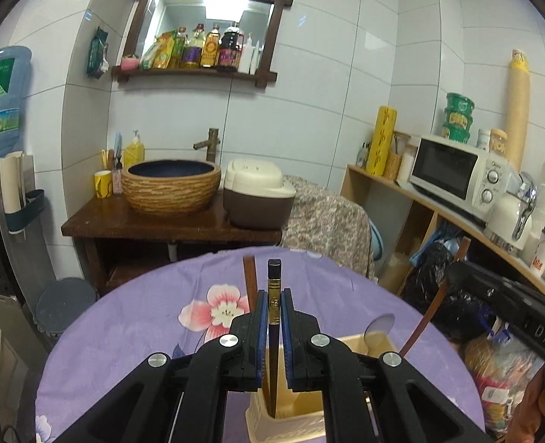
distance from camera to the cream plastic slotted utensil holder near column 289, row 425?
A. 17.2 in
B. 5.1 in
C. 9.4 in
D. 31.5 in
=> B
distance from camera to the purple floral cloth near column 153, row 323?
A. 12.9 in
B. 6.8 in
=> A
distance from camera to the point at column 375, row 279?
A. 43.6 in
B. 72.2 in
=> A
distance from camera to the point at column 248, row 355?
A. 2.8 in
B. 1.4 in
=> A
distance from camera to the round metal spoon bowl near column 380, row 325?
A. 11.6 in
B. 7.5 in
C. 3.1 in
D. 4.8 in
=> B
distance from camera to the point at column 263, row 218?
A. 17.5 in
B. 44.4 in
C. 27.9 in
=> C
